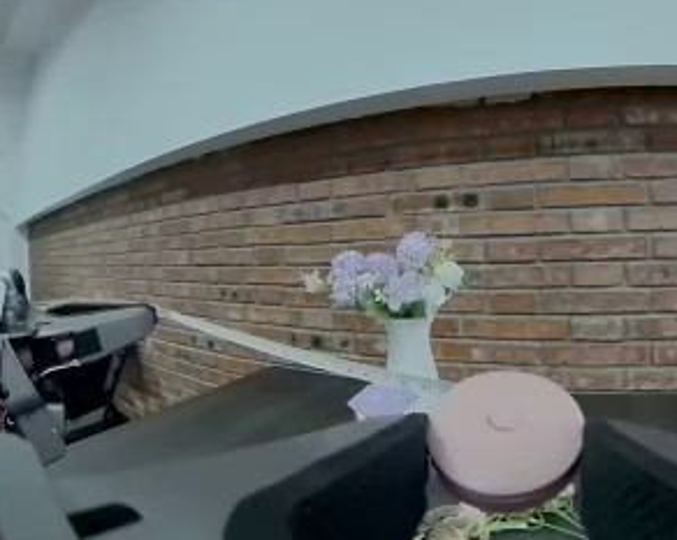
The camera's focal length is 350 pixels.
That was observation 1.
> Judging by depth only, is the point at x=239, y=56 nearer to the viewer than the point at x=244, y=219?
Yep
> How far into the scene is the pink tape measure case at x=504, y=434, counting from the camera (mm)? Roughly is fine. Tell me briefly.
Somewhere near 89 mm.
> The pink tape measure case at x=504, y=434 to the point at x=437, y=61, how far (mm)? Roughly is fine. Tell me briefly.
That's roughly 728 mm.
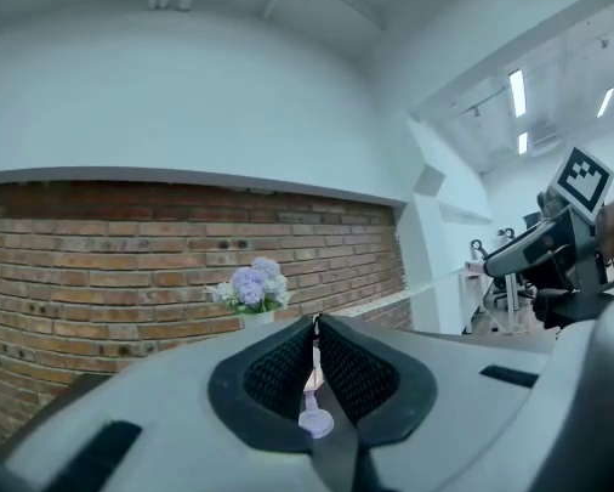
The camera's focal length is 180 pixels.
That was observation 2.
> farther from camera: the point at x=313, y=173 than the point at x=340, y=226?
Nope
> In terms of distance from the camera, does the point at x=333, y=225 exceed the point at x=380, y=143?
Nope
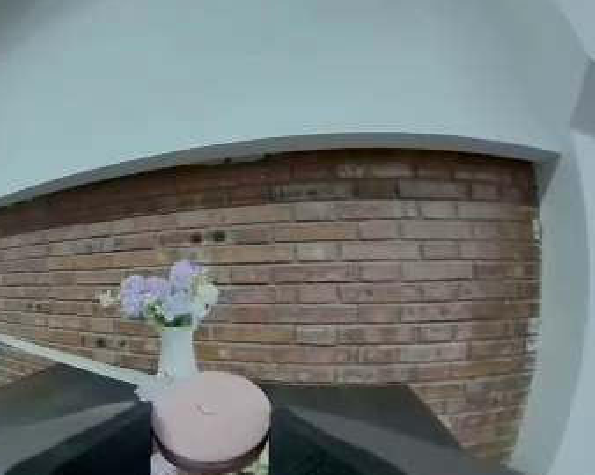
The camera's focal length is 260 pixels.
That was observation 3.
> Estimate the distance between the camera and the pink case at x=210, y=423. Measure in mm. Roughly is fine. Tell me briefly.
About 81 mm from the camera.
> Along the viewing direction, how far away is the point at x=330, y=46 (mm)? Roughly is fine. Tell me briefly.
I'd say 697 mm.
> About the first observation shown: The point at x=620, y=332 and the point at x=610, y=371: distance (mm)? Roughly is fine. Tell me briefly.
About 91 mm, straight-line.
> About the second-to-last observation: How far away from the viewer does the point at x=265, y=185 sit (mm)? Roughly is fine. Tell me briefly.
692 mm from the camera.
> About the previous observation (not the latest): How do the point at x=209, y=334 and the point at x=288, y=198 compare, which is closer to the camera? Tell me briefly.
I'd say the point at x=209, y=334.
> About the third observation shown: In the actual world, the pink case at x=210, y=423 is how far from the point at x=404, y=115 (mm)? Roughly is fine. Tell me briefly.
Around 767 mm.
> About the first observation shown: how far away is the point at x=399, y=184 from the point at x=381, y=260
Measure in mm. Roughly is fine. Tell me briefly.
Best guess: 410 mm.
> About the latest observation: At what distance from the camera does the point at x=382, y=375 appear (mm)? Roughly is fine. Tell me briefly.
Maybe 728 mm.
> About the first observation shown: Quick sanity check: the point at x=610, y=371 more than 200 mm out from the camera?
Yep
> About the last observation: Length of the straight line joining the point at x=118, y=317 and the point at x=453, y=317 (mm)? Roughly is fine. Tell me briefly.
Around 1051 mm, point to point.
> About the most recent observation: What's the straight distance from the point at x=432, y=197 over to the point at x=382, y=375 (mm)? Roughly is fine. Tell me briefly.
My estimate is 522 mm.
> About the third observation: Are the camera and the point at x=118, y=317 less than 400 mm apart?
Nope
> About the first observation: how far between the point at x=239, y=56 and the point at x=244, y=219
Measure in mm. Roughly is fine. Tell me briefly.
Roughly 485 mm.
